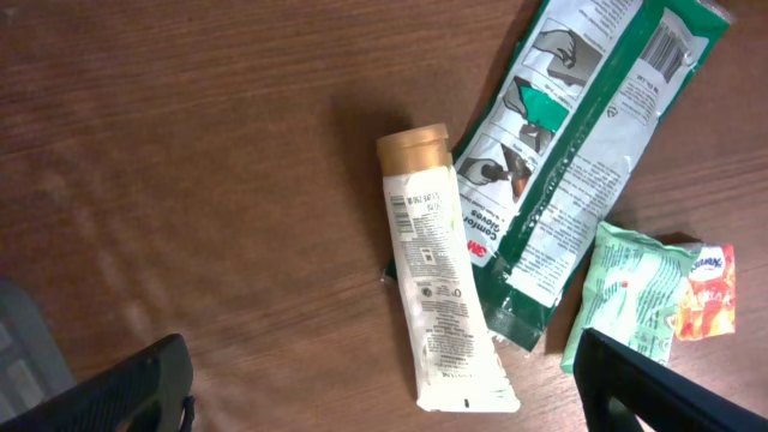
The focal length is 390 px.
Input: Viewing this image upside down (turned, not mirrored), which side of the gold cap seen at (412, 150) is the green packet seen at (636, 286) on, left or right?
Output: left
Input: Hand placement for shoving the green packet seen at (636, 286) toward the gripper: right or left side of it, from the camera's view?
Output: right
